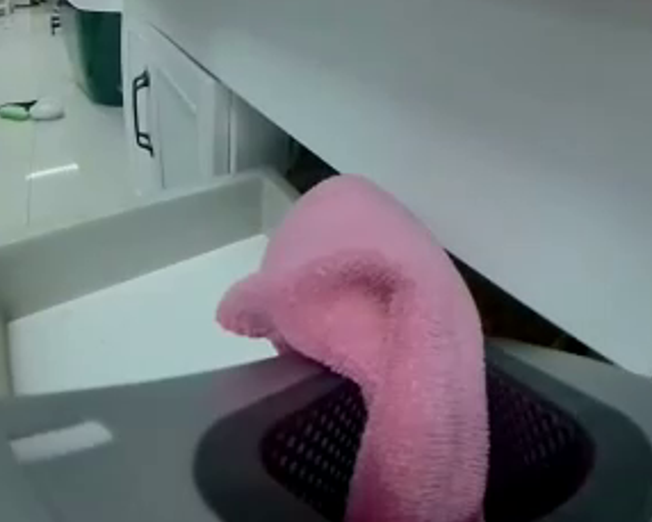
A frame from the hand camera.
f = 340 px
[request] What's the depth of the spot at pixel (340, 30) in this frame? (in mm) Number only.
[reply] 113
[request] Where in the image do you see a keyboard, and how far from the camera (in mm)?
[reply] keyboard not visible
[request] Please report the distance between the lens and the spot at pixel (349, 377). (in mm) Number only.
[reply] 83
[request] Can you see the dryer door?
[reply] no
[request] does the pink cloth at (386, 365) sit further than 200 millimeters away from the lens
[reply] no
